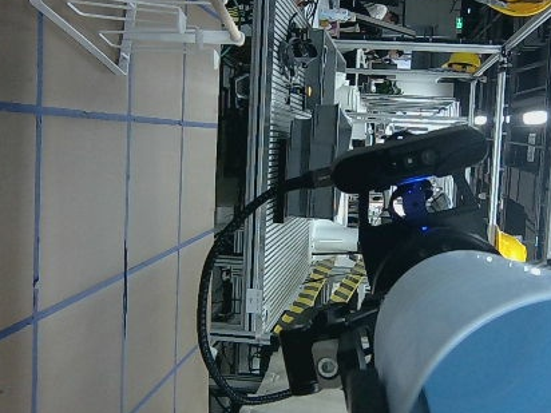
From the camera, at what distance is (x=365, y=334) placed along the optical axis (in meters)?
0.26

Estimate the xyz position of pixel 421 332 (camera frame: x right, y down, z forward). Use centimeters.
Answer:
(3.6, 3.1, 15.0)

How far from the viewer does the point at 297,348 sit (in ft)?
0.84

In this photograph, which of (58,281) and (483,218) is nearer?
(483,218)

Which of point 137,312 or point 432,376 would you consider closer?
point 432,376

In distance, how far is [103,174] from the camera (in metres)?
0.89

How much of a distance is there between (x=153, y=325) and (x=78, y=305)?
0.29m

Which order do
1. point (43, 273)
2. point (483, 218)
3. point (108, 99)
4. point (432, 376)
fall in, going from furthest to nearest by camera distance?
point (108, 99)
point (43, 273)
point (483, 218)
point (432, 376)

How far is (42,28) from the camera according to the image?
0.71 metres

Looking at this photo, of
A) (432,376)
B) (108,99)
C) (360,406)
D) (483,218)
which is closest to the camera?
(360,406)

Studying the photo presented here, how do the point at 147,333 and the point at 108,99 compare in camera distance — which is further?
the point at 147,333

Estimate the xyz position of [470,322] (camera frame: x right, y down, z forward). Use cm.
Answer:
(4.4, 2.6, 13.7)

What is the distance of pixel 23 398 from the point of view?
2.457ft

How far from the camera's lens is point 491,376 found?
0.19 m

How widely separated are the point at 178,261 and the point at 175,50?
0.41 metres

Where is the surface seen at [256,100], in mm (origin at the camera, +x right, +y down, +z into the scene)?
(-57, -312, 1831)

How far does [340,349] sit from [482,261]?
3.48 inches

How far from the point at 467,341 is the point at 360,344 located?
0.205 ft

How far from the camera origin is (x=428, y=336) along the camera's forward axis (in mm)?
145

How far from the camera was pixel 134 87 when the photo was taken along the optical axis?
966mm

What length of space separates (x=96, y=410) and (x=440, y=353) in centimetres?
89.2

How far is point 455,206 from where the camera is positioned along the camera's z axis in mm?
322

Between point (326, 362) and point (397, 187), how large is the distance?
4.43 inches
